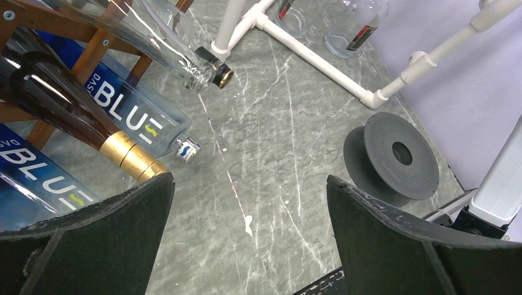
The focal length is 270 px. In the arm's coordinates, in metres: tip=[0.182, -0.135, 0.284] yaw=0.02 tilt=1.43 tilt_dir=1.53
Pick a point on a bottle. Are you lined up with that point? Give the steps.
Bottle: at (40, 88)
Going straight down, the gripper lands at: (177, 251)
Gap right in the image: about -0.163 m
Gap up in the image: about 0.106 m
Image right, in the arm's axes = (cos(yaw), sin(yaw)) = (cos(0.02), sin(0.02)) = (1.000, 0.020)
Image up, in the arm's axes = (-sin(yaw), cos(yaw)) = (-0.020, 1.000)
Move = gap right * image right + gap up * image up = -0.163 * (1.000, 0.020) + 0.106 * (-0.020, 1.000) = (-0.165, 0.103) m
New position = tip + move = (0.182, -0.135) + (-0.165, 0.103) = (0.017, -0.032) m
Length of the move = sqrt((-0.165)^2 + 0.103^2) = 0.195 m
Lined up (within 0.02 m)? 0.195 >= 0.02, so no
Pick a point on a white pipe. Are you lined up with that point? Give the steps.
White pipe: at (227, 27)
Going straight down, the gripper lands at: (177, 251)
Gap right in the image: about 0.011 m
Gap up in the image: about 0.347 m
Image right, in the arm's axes = (cos(yaw), sin(yaw)) = (cos(0.02), sin(0.02)) = (1.000, 0.020)
Image up, in the arm's axes = (-sin(yaw), cos(yaw)) = (-0.020, 1.000)
Move = gap right * image right + gap up * image up = 0.011 * (1.000, 0.020) + 0.347 * (-0.020, 1.000) = (0.004, 0.347) m
New position = tip + move = (0.182, -0.135) + (0.004, 0.347) = (0.186, 0.212) m
Length of the move = sqrt(0.004^2 + 0.347^2) = 0.347 m
Lined up (within 0.02 m)? 0.347 >= 0.02, so no
